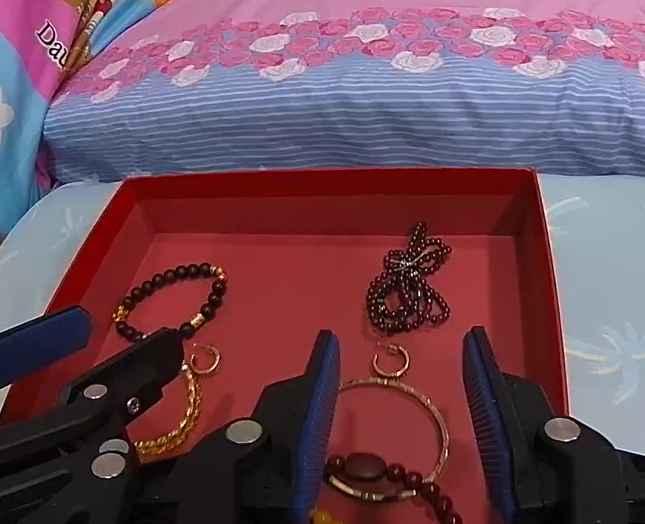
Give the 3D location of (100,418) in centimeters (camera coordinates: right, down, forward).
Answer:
(-5.5, 3.8, 9.8)

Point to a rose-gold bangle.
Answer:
(405, 430)

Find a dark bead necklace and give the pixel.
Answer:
(409, 289)

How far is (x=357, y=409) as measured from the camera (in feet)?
0.65

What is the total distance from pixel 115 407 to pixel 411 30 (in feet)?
1.19

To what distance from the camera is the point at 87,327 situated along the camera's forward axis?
17.4 centimetres

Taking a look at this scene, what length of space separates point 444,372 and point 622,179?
174 millimetres

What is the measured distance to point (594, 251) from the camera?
215mm

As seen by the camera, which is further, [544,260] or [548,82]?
[548,82]

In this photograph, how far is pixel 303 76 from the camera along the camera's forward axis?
32.5cm

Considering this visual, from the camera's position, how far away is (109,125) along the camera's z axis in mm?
380

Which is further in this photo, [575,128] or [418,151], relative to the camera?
[418,151]

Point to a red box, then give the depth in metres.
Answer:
(550,297), 0.158 metres

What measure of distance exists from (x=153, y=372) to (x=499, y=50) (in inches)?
12.65

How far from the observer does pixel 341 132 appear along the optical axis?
1.051 ft

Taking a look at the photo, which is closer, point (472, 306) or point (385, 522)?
point (385, 522)

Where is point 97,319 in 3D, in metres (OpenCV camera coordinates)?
(-0.133, 0.035, 0.247)

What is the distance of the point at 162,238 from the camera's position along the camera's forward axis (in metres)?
0.30

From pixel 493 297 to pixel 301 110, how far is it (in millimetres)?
192

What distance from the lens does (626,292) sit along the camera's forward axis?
19.5 centimetres
